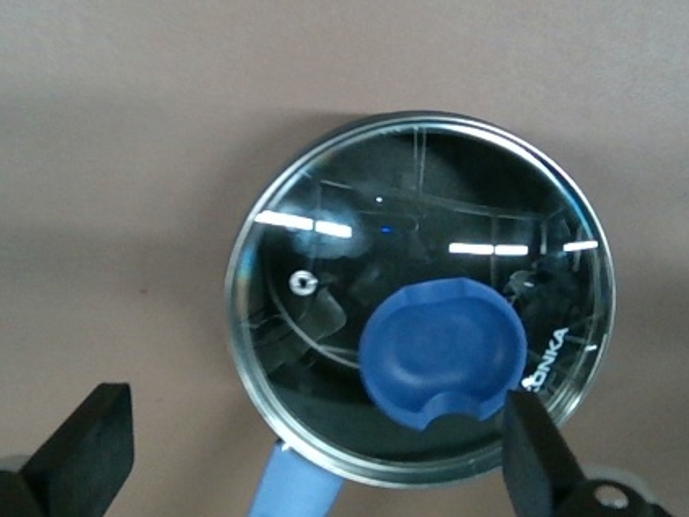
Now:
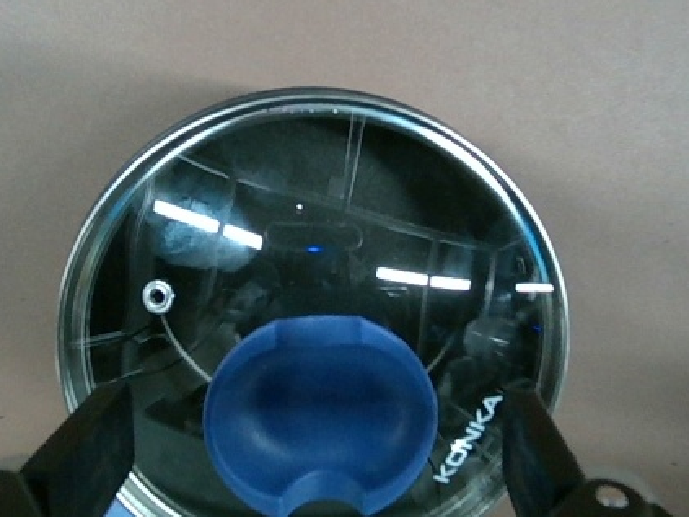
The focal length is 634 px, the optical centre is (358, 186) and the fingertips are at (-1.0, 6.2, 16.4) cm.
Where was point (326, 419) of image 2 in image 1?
[446, 353]
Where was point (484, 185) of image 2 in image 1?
[534, 169]
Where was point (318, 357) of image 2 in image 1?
[436, 310]
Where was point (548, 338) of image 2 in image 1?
[597, 283]
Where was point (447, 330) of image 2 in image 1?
[514, 284]
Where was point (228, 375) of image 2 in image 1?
[374, 330]
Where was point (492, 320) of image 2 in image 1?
[551, 273]
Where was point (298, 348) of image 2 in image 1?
[422, 304]
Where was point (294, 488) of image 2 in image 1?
[427, 406]
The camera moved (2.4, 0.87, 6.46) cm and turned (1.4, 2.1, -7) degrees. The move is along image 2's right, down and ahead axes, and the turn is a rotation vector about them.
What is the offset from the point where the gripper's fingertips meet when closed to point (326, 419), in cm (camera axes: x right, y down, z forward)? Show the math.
Same point in image 1: (446, 353)
Lens distortion: small
Without the rotation = (446, 353) rotated by (-1.4, -2.1, 7) degrees = (401, 377)
Shift in x = 401 − 326 = 75 px
Pixels from centre = 401 − 358 = 43 px
Depth = (focal length × move right − pixels from centre × move ahead) ÷ shift = (634 × 2.4 − 43 × 6.46) ÷ 75 = (1521.6 − 277.78) ÷ 75 = 1243.82 ÷ 75 = 16.6 cm
Right of the camera = (x − centre x) × depth ÷ focal length = (326 − 358) × 16.6 ÷ 634 = -0.8 cm
Down from the camera = (y − centre y) × depth ÷ focal length = (419 − 186) × 16.6 ÷ 634 = 6.1 cm
Offset = (right, down, depth) − fingertips = (-0.8, 6.1, 16.6) − (-1.0, 6.2, 16.4) = (0.2, -0.1, 0.2) cm
Between the fingers? yes
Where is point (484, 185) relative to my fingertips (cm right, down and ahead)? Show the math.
Same point in image 1: (534, 169)
Lens distortion: small
Without the rotation = (534, 169) rotated by (-1.4, -2.1, 7) degrees = (509, 205)
Shift in x = 509 − 484 = 25 px
Pixels from centre = 509 − 358 = 151 px
Depth = (focal length × move right − pixels from centre × move ahead) ÷ shift = (634 × 2.4 − 151 × 6.46) ÷ 25 = (1521.6 − 975.46) ÷ 25 = 546.14 ÷ 25 = 21.8 cm
Right of the camera = (x − centre x) × depth ÷ focal length = (484 − 358) × 21.8 ÷ 634 = 4.3 cm
Down from the camera = (y − centre y) × depth ÷ focal length = (185 − 186) × 21.8 ÷ 634 = 0.0 cm
Offset = (right, down, depth) − fingertips = (4.3, 0.0, 21.8) − (-1.0, 6.2, 16.4) = (5.3, -6.2, 5.4) cm
Between the fingers? no
